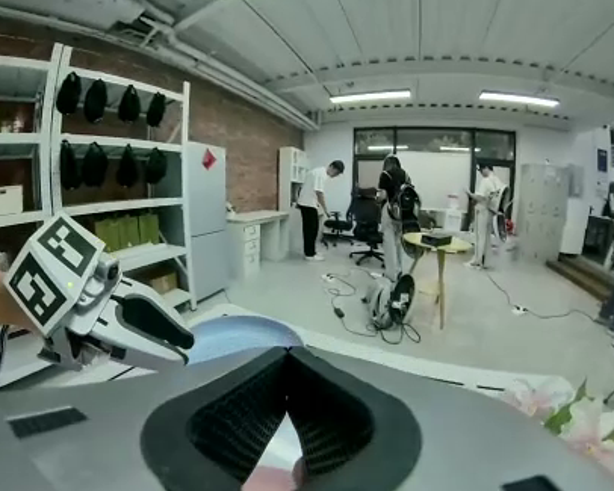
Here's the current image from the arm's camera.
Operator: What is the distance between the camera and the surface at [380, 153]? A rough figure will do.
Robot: 4.9 meters
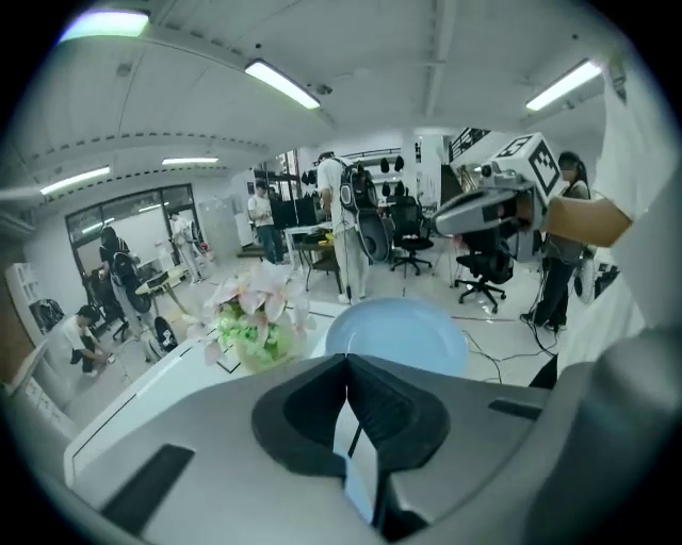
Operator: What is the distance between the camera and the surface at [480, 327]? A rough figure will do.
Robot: 1.3 meters
